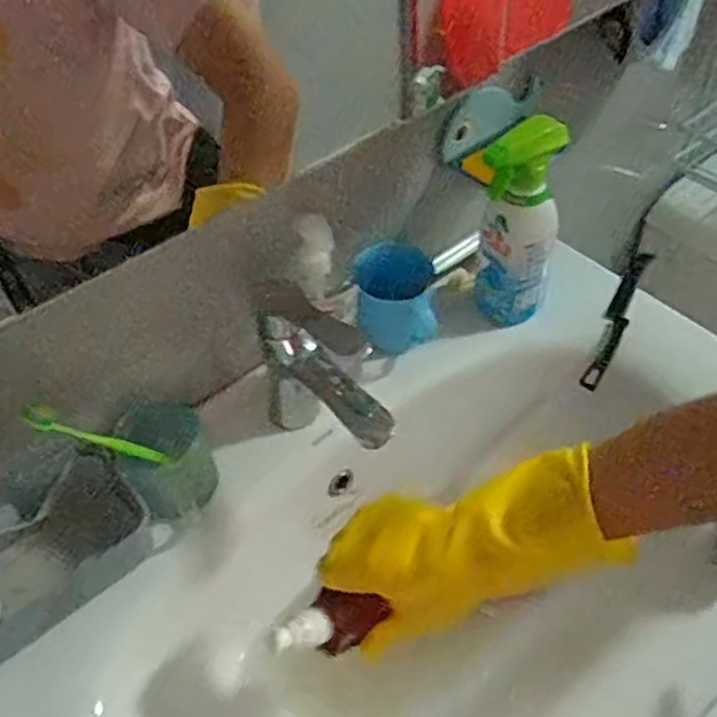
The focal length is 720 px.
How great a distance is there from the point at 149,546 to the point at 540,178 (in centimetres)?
49.0

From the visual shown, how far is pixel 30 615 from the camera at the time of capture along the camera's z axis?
23.72 inches

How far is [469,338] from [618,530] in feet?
1.18

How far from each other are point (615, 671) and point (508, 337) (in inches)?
13.51

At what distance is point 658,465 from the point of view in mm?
438

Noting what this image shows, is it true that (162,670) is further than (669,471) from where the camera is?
Yes

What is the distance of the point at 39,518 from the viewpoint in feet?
2.02

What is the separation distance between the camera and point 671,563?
59.1 centimetres

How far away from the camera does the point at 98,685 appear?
23.10 inches

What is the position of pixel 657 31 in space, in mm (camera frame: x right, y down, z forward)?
(308, -336, 737)

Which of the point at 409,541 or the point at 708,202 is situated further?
the point at 708,202

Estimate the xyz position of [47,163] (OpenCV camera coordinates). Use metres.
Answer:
(-0.363, -0.228, 0.838)

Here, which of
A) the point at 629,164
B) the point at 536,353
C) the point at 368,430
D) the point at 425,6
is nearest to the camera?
the point at 368,430

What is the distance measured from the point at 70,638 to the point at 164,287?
12.76 inches

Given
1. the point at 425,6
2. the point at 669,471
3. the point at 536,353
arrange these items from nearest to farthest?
1. the point at 669,471
2. the point at 536,353
3. the point at 425,6

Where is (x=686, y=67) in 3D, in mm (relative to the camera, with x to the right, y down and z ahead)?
(506, -449, 1106)

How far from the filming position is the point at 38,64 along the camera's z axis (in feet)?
2.53

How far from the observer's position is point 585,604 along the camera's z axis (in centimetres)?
61.6

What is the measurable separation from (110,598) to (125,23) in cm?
57.3

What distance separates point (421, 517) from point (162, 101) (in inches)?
23.18

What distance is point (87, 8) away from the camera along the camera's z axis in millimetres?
736

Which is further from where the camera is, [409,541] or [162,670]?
[162,670]

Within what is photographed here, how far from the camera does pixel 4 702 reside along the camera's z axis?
1.850ft
